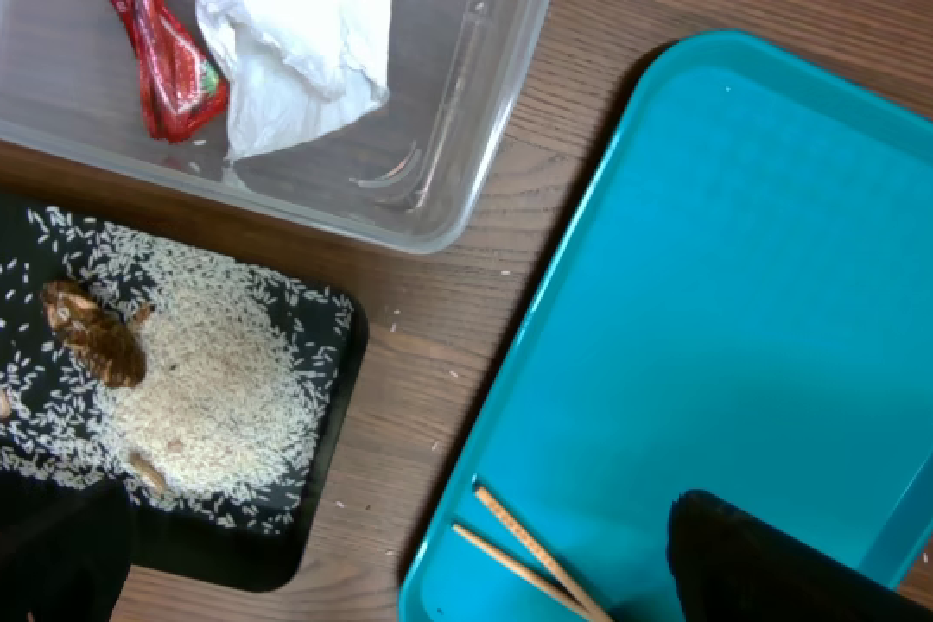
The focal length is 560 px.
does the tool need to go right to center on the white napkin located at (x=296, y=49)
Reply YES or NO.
NO
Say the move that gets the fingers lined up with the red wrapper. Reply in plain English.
The in-plane displacement between the gripper axis and the red wrapper amounts to 10.8 cm left and 5.0 cm up.
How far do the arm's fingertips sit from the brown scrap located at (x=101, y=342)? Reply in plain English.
The gap between the jaw tips and the brown scrap located at (x=101, y=342) is about 26.6 cm.
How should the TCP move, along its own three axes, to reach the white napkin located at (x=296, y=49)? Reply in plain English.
The TCP reaches the white napkin located at (x=296, y=49) after a tool-frame translation of 5.1 cm left, 6.8 cm up and 22.0 cm forward.
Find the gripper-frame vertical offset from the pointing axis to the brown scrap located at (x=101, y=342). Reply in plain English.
The TCP, moving up or down in gripper coordinates to center on the brown scrap located at (x=101, y=342), needs to go 7.6 cm down.
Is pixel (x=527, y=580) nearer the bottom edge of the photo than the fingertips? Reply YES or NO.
YES.
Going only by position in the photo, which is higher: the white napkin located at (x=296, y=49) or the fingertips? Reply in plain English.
The white napkin located at (x=296, y=49) is higher in the photo.
